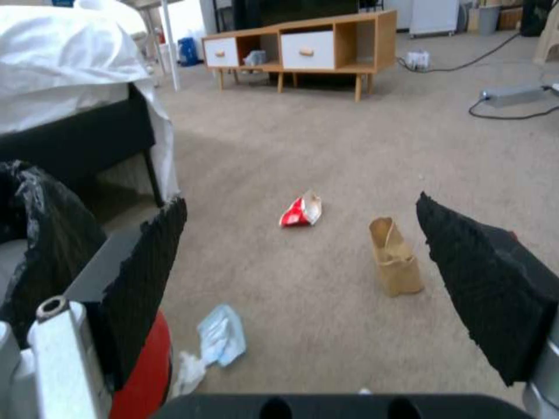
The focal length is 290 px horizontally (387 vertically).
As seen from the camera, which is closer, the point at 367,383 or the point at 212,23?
the point at 367,383

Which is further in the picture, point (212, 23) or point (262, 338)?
point (212, 23)

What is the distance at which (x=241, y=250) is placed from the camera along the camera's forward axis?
870mm

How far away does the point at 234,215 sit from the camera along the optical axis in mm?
1030

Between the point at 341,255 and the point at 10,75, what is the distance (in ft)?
3.135

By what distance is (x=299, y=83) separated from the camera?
2551 millimetres

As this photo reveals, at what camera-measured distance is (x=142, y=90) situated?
3.242 feet

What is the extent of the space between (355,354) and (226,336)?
0.897ft

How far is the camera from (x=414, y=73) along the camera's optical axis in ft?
7.585

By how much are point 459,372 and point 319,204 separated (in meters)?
0.540

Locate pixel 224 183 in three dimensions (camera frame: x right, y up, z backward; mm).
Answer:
(-243, 93, -1237)

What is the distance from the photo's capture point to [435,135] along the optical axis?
1.335m

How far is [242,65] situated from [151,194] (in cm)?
160.7

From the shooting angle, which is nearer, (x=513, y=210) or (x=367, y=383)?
(x=367, y=383)

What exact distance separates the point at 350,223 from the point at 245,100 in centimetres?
166.9

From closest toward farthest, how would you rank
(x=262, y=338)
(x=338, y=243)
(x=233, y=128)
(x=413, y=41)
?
1. (x=262, y=338)
2. (x=338, y=243)
3. (x=233, y=128)
4. (x=413, y=41)

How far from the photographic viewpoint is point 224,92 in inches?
104.76

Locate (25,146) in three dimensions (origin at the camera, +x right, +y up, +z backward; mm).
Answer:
(-715, 138, -789)

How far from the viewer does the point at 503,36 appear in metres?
3.068

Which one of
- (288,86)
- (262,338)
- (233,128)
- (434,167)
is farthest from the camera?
(288,86)

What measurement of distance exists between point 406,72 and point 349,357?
2318 mm

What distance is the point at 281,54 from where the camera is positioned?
7.264 feet

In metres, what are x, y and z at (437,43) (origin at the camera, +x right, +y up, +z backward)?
(1.801, 1.443, -3.222)
